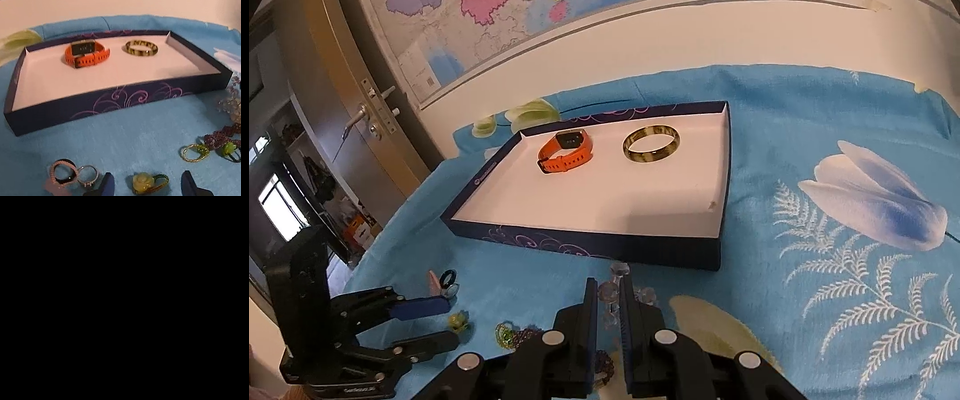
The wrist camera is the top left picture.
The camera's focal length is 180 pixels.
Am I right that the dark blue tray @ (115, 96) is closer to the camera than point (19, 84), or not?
yes
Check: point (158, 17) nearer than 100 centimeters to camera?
yes
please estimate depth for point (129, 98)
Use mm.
Estimated at 186 millimeters.
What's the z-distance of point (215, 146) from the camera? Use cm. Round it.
Approximately 15 centimeters.
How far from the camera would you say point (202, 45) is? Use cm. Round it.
39 centimeters, roughly.
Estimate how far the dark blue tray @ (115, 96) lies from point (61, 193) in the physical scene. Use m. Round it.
That's roughly 0.10 meters.
